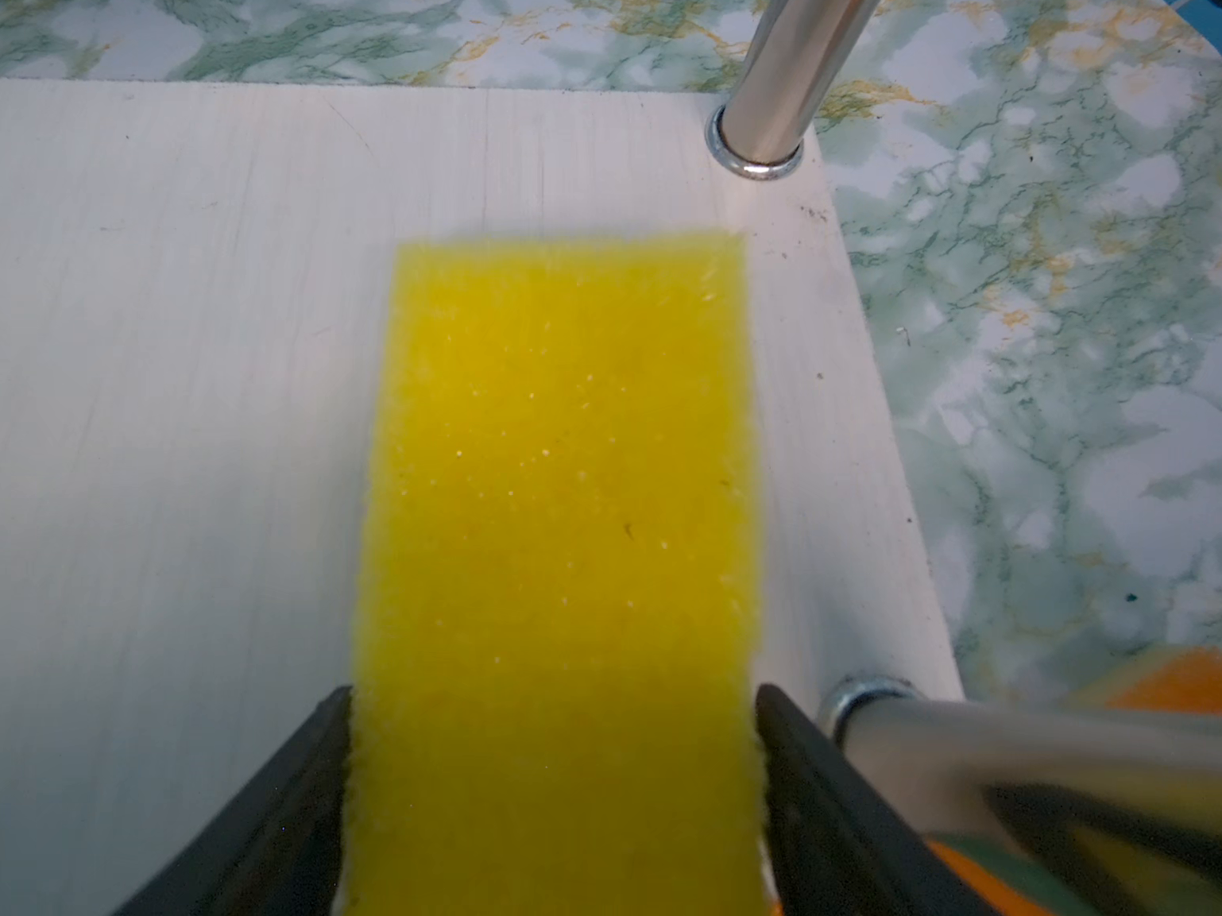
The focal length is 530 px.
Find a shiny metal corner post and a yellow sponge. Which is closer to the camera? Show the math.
Shiny metal corner post: pixel (824, 1), depth ≈ 12.4 cm
Yellow sponge: pixel (558, 773), depth ≈ 8.9 cm
Compare the depths: 8.9 < 12.4
Closer to the camera: yellow sponge
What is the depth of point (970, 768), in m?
0.080
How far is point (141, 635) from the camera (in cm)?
11.2
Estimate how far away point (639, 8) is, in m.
0.287
